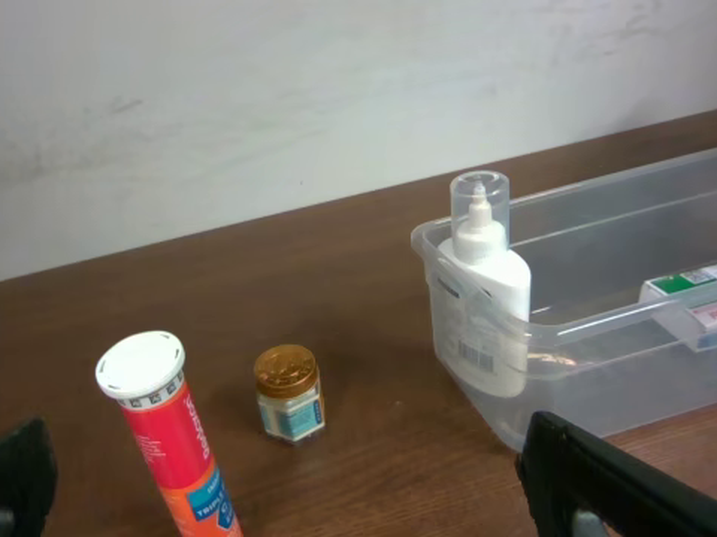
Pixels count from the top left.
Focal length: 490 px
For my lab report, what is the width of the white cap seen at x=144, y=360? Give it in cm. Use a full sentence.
To grasp the white cap seen at x=144, y=360, the gripper must open about 3.2 cm.
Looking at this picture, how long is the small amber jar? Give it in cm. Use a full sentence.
The estimate for the length of the small amber jar is 6.2 cm.
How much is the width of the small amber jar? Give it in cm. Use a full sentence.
The true width of the small amber jar is 4.0 cm.
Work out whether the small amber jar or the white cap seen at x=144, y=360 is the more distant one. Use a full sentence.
Of the two, the small amber jar and the white cap seen at x=144, y=360, the farther is the small amber jar.
